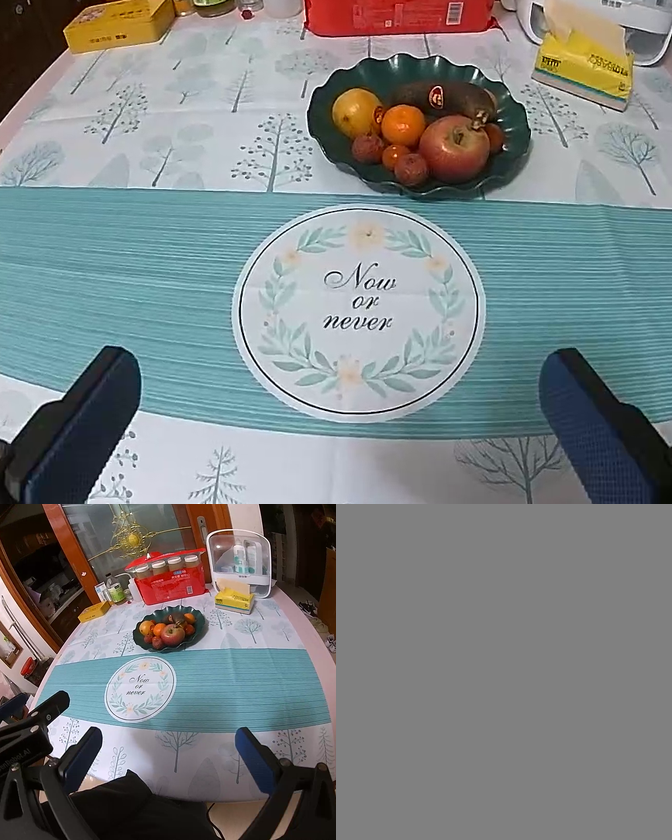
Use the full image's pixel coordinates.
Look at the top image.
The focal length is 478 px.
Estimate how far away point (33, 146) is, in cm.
54.1
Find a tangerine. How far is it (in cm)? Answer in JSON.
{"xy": [404, 124], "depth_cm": 46.5}
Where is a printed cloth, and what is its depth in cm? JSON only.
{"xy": [105, 250], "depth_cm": 42.1}
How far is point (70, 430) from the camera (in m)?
0.07
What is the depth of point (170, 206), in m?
0.46
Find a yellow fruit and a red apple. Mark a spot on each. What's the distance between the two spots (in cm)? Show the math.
Yellow fruit: pixel (355, 111), depth ~ 47.0 cm
Red apple: pixel (456, 147), depth ~ 41.5 cm
Difference in the image plane ~ 9.8 cm
Depth difference = 47.0 - 41.5 = 5.5 cm
Distance = sqrt(difference in the image plane**2 + depth difference**2) = sqrt(9.8**2 + 5.5**2) = 11.2 cm
